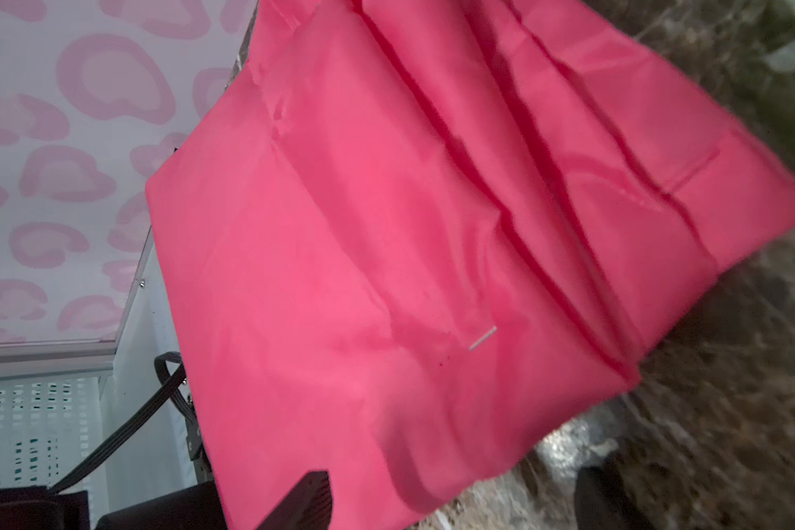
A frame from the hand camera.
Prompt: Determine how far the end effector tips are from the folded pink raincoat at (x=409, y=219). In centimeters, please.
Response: 7.1 centimeters

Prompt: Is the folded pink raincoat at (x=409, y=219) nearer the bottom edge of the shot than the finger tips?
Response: no

